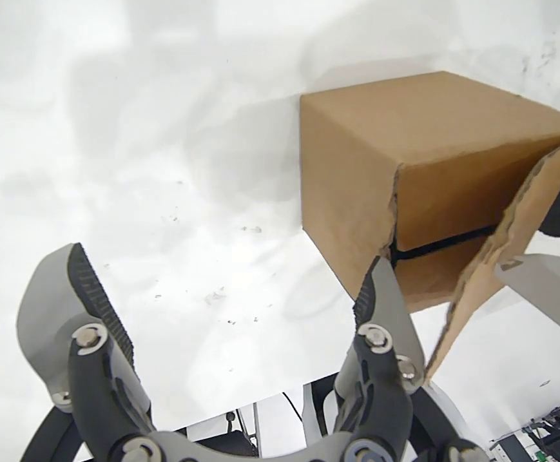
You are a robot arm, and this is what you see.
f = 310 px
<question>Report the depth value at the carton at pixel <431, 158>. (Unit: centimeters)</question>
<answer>10.2</answer>
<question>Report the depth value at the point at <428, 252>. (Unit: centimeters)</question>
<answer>12.6</answer>
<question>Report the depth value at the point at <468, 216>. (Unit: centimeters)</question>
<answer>12.0</answer>
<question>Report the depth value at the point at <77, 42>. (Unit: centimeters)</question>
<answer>11.5</answer>
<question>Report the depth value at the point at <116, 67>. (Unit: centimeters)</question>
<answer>12.5</answer>
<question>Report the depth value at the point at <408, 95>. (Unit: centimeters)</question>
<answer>14.5</answer>
